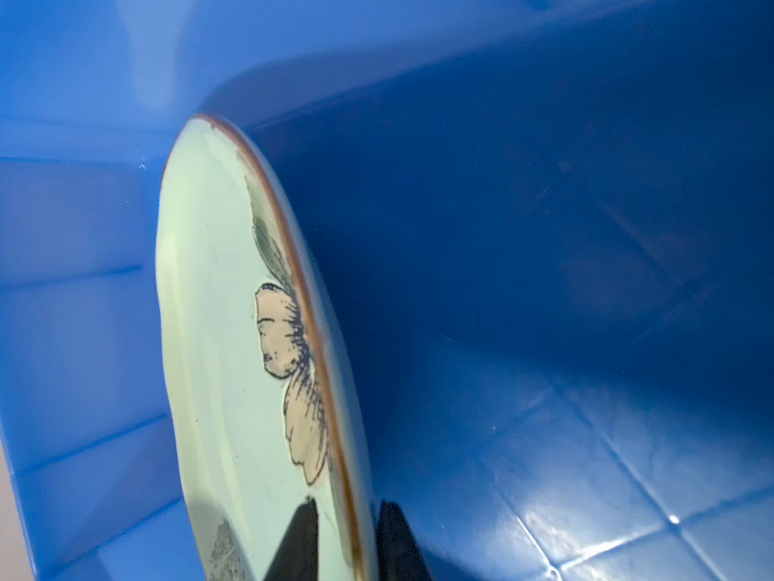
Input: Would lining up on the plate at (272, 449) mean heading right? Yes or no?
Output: No
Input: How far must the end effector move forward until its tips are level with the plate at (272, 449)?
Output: Close to 5.1 cm.
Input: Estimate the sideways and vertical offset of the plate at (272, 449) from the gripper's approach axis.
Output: Shift 2.6 cm to the left and 3.0 cm down.
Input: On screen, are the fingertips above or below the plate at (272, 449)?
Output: The fingertips appear below the plate at (272, 449) in the 2D image.
